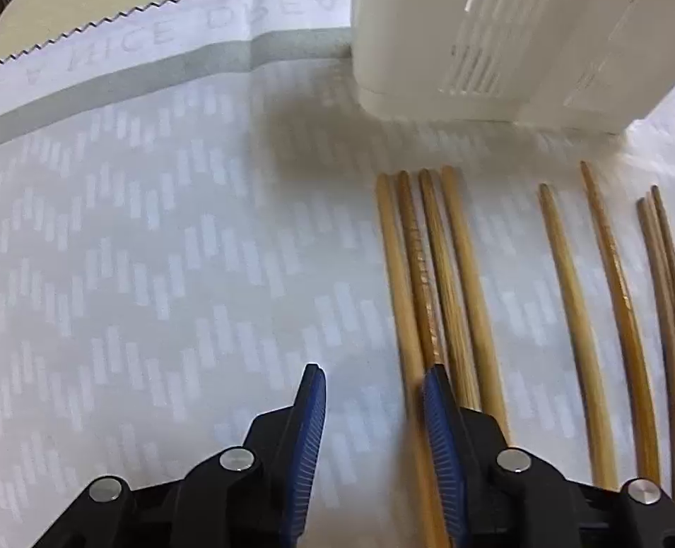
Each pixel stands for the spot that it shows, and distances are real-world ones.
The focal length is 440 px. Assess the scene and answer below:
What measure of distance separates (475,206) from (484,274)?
0.088ft

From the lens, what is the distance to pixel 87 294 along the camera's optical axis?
144 millimetres

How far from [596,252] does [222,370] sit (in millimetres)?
147

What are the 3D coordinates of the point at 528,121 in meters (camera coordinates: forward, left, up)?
(0.165, -0.080, 0.066)

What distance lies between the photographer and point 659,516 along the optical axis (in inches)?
1.99

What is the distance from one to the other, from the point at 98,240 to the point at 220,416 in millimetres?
82

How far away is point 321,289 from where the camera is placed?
0.475 ft

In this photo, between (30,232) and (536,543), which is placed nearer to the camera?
(536,543)

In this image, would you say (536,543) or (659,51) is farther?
(659,51)

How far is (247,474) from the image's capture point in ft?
0.242

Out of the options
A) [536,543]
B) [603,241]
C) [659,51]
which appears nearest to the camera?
[536,543]

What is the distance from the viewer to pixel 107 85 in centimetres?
17.6

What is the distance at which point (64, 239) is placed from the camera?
151 mm

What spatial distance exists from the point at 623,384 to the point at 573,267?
0.050 metres

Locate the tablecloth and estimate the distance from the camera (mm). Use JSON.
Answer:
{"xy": [129, 269], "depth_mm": 147}

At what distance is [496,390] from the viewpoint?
13.3cm

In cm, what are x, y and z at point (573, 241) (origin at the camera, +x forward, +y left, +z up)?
(15.2, -9.2, 1.3)

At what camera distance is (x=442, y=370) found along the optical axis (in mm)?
122
